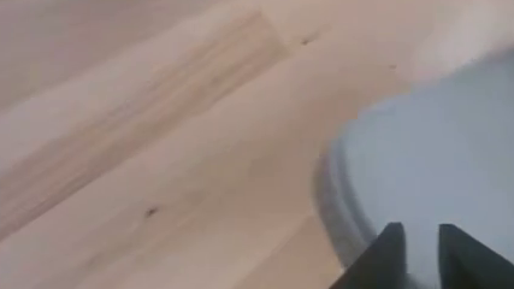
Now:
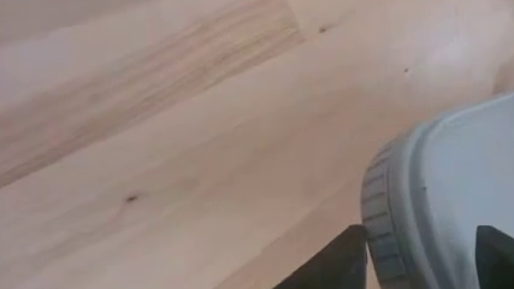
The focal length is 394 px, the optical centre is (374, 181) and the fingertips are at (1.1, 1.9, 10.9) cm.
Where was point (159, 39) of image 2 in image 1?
[158, 71]
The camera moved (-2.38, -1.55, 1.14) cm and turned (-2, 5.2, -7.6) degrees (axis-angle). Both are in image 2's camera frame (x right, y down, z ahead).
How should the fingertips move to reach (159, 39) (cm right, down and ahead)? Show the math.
Match in image 1: (158, 71)
Lens distortion: small
Corrected for the turn = (158, 71) rotated by (2, -5.2, 7.6) degrees = (125, 17)
Shift in x = 125 - 159 = -34 px
Pixels from centre = 125 - 374 = -249 px
Depth = (focal length * move right - pixels from centre * move ahead) / shift = (394 * (-2.38) - (-249) * 1.14) / (-34) = (-937.72 - (-283.86)) / (-34) = -653.86 / (-34) = 19.2 cm
Right of the camera = (x - centre x) * depth / focal length = (159 - 374) * 19.2 / 394 = -10.5 cm
Down from the camera = (y - centre y) * depth / focal length = (39 - 181) * 19.2 / 394 = -6.9 cm
From the fingertips = (right, down, depth) - fingertips = (-10.5, -6.9, 19.2) - (1.1, 1.9, 10.9) = (-11.6, -8.8, 8.3) cm
Is that point where the fingertips would close? no
